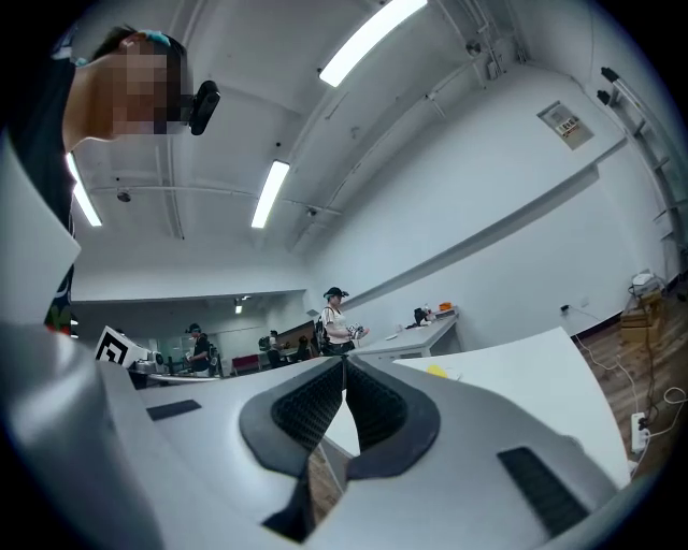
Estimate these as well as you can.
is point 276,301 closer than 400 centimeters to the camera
no

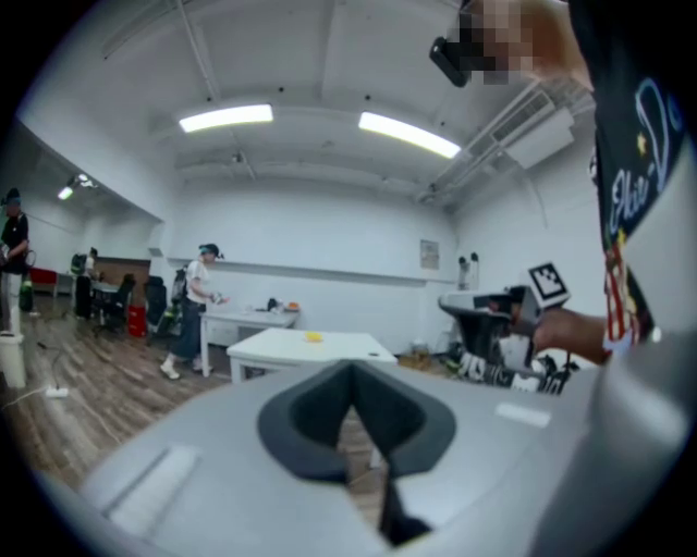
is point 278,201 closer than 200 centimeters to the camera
no

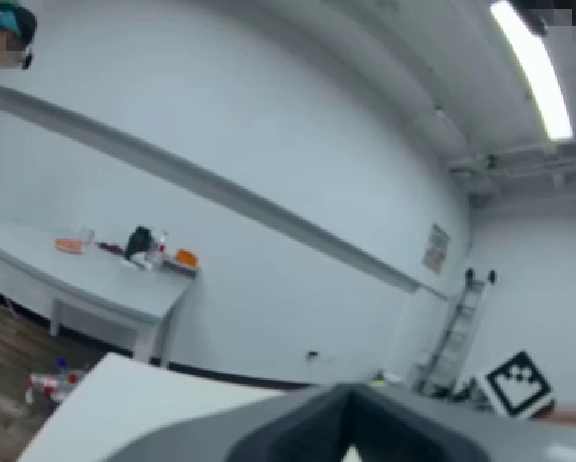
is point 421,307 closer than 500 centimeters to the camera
yes

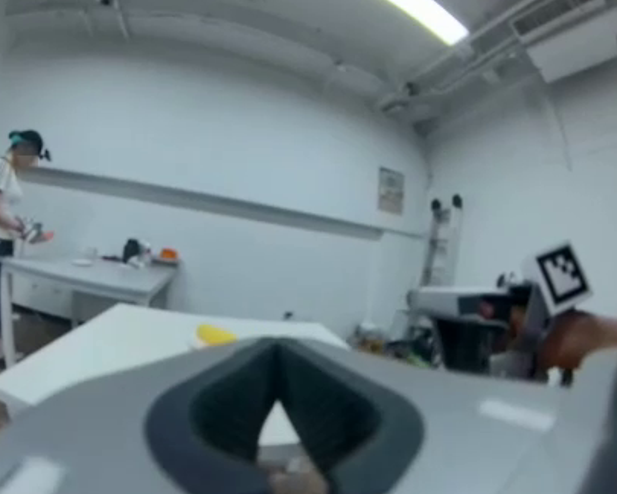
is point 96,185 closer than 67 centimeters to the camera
no

